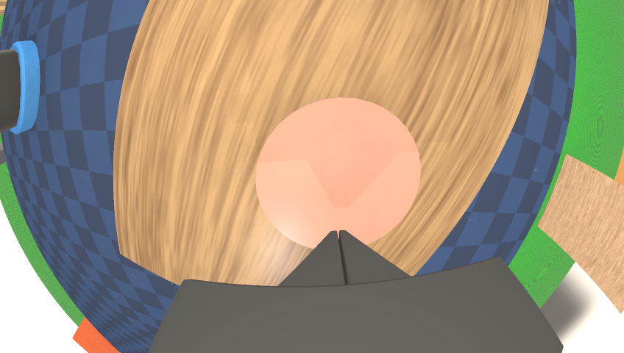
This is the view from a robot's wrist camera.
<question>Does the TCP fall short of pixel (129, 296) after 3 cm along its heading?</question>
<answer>no</answer>
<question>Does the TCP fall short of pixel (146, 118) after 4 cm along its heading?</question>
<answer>no</answer>
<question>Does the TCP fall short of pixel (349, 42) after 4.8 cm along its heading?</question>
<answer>no</answer>
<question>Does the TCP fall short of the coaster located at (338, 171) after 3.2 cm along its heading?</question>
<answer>no</answer>
